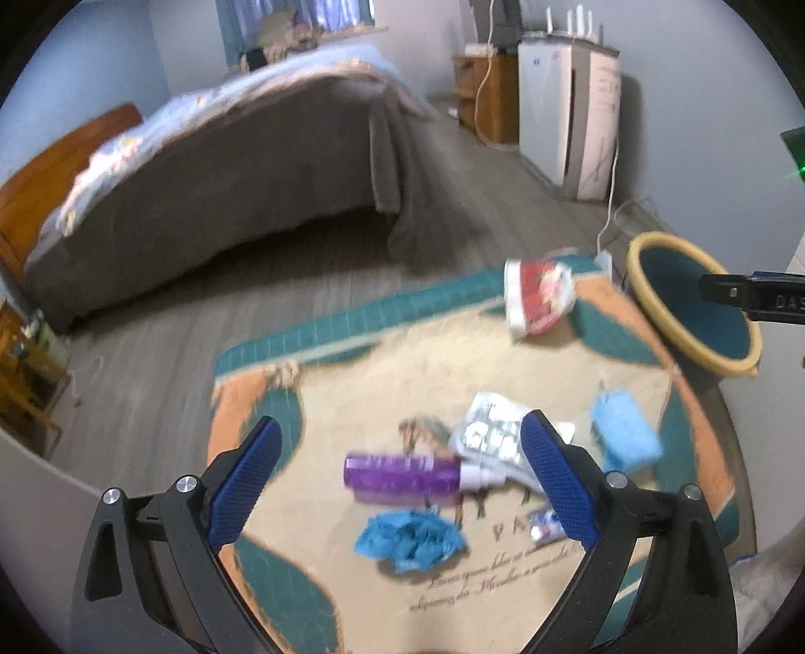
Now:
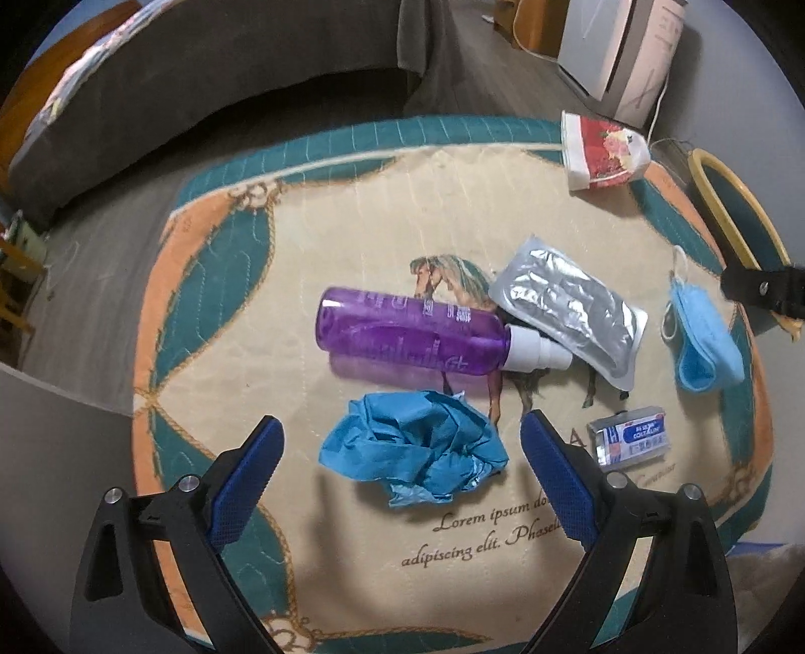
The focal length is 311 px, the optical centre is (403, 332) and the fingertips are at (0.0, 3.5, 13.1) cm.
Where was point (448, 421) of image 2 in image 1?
[423, 525]
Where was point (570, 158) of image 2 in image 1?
[510, 314]
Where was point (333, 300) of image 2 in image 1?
[352, 462]
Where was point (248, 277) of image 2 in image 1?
[291, 440]
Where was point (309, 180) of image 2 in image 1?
[321, 364]
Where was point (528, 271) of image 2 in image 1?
[475, 423]
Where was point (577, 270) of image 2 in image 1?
[513, 410]
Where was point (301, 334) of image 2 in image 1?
[333, 478]
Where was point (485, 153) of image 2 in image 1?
[445, 323]
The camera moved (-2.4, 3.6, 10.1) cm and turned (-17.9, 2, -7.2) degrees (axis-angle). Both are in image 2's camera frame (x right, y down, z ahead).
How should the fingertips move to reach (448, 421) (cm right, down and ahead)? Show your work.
Match in image 1: (423, 525)
Lens distortion: too large to triangulate
Depth by eye ≈ 11.6 cm
Right of the camera ≈ 1.8 cm
Down from the camera ≈ 3.5 cm
From the fingertips = (right, down, depth) − fingertips = (1.8, 3.5, 11.6) − (0.0, 3.5, 13.1) = (1.8, 0.0, -1.5) cm
Is that point where the fingertips would close? yes
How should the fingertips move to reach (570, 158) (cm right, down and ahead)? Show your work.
Match in image 1: (510, 314)
Lens distortion: too large to triangulate
Depth by eye ≈ 18.9 cm
Right of the camera ≈ 13.1 cm
Down from the camera ≈ -13.6 cm
From the fingertips = (right, down, depth) − fingertips = (13.1, -13.6, 18.9) − (0.0, 3.5, 13.1) = (13.1, -17.1, 5.8) cm
Is that point where the fingertips would close? no
